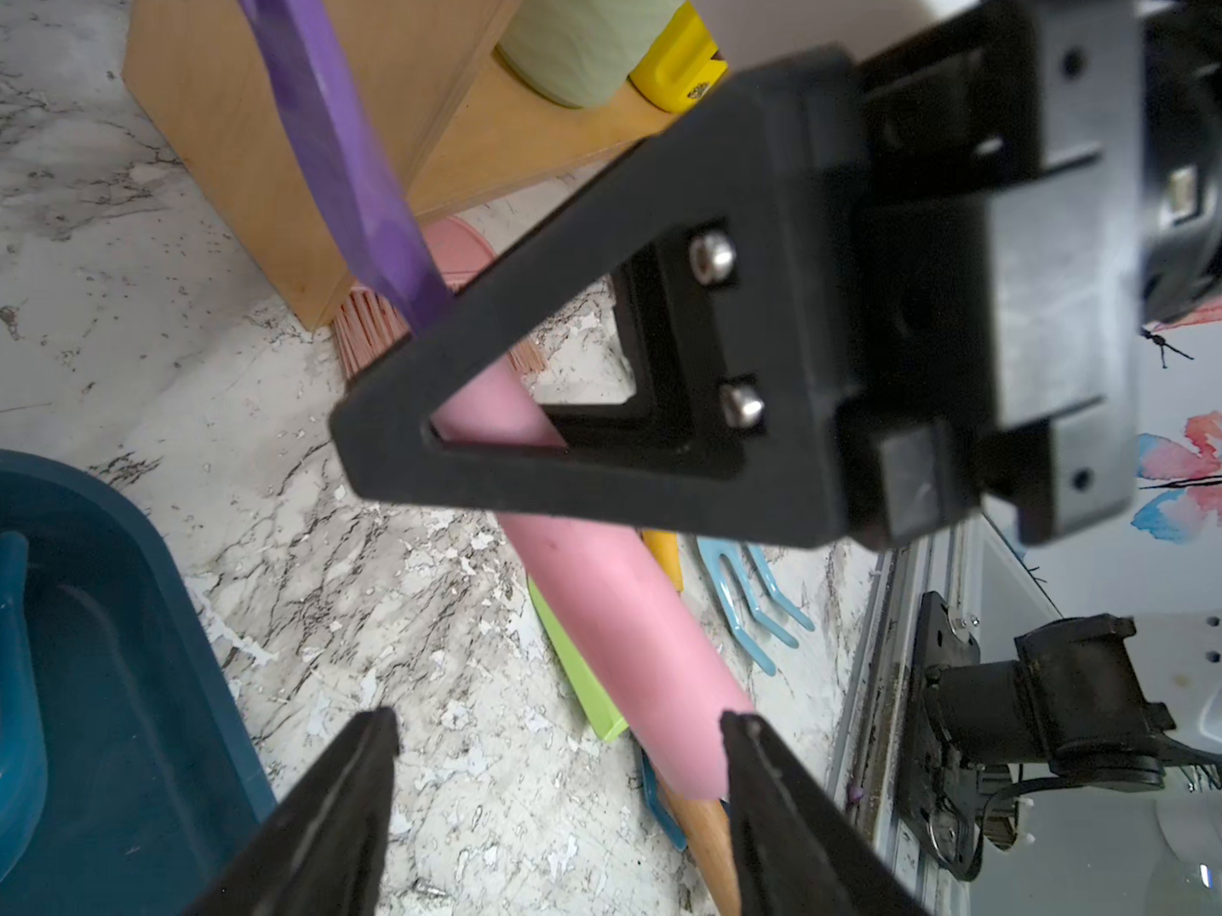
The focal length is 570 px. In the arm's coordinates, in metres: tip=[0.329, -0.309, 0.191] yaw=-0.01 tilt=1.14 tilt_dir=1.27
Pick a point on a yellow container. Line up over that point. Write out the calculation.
Yellow container: at (680, 66)
Spot straight below the gripper: (317, 784)
Gap right in the image ~ 0.128 m
Gap up in the image ~ 0.399 m
Image right, in the arm's axes = (cos(yaw), sin(yaw)) = (cos(-0.01), sin(-0.01)) = (1.000, -0.010)
Image up, in the arm's axes = (-sin(yaw), cos(yaw)) = (0.010, 1.000)
Move = gap right * image right + gap up * image up = 0.128 * (1.000, -0.010) + 0.399 * (0.010, 1.000) = (0.132, 0.398) m
Goal = tip + move = (0.329, -0.309) + (0.132, 0.398) = (0.461, 0.089) m
Length of the move = sqrt(0.132**2 + 0.398**2) = 0.419 m
Lined up already (within 0.02 m)? 0.419 >= 0.02, so no
